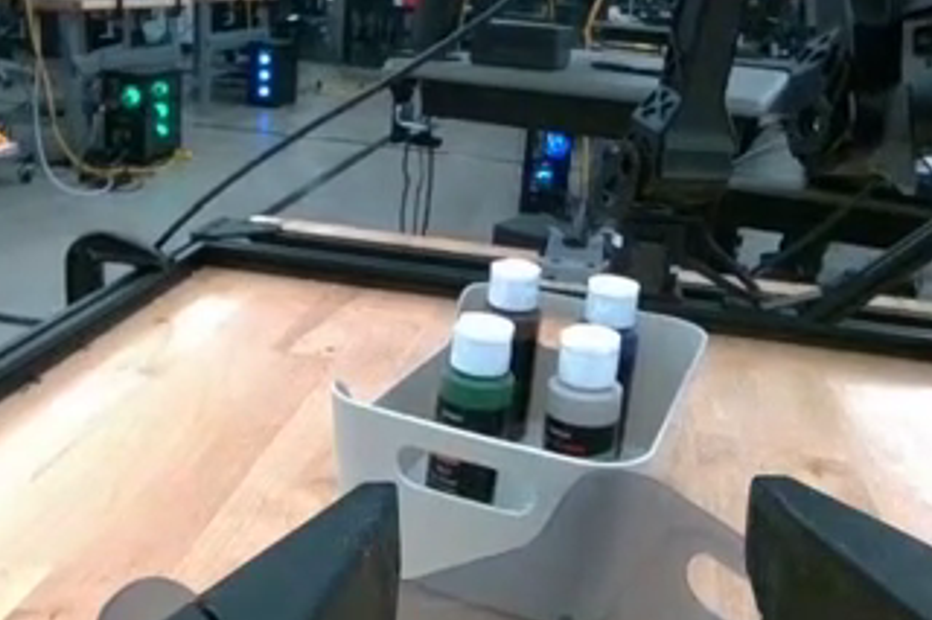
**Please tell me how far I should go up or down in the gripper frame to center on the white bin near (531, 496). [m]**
Down 0.121 m.

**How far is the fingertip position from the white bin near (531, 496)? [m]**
~0.251 m.

